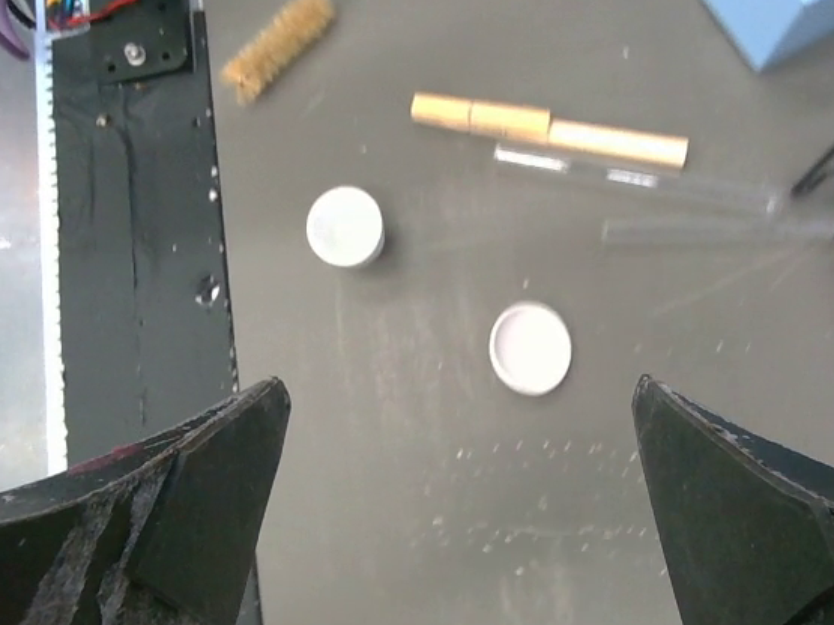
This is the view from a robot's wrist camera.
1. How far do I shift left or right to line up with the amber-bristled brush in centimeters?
It comes to 11.2 centimetres to the left.
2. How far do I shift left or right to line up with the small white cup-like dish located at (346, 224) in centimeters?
It comes to 7.2 centimetres to the left.
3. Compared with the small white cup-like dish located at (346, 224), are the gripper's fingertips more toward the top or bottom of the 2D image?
The gripper's fingertips are closer to the bottom edge than the small white cup-like dish located at (346, 224).
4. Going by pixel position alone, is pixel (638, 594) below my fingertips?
Yes.
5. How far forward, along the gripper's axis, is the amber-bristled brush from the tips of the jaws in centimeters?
Still 32.7 centimetres.
